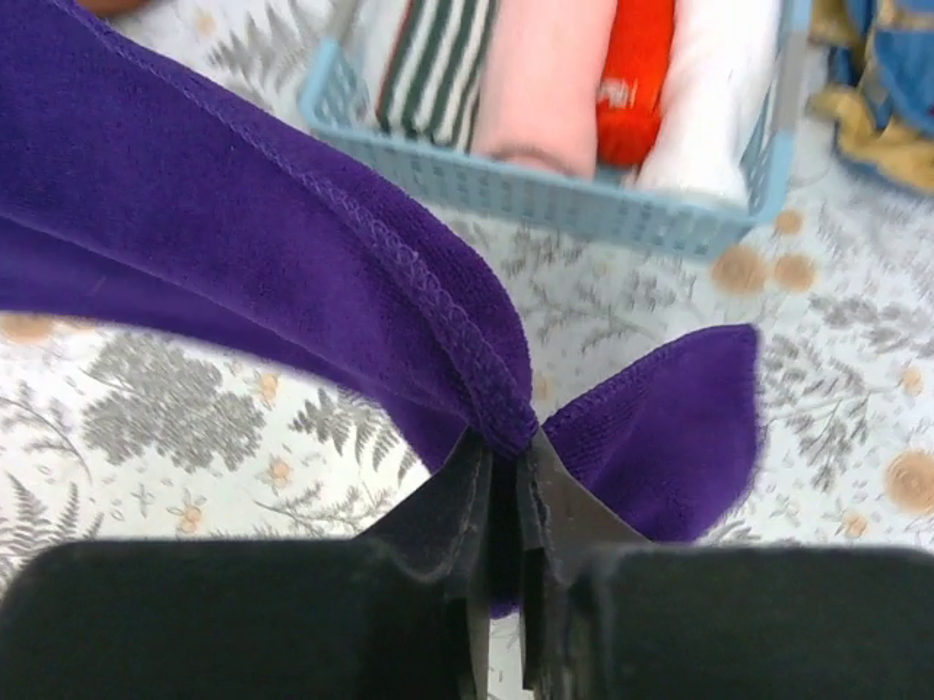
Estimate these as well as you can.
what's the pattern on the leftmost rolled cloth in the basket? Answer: dark green and white stripes
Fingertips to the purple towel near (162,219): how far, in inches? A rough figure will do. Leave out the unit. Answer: 4
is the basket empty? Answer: No, it has several rolled-up cloths in it.
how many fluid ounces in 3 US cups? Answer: 3 US cups is 24 US fluid ounces.
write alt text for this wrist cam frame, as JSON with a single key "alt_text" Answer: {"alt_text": "A dark gripper pinching a purple cloth above a floral-patterned surface, with a light blue basket of rolled fabrics behind it"}
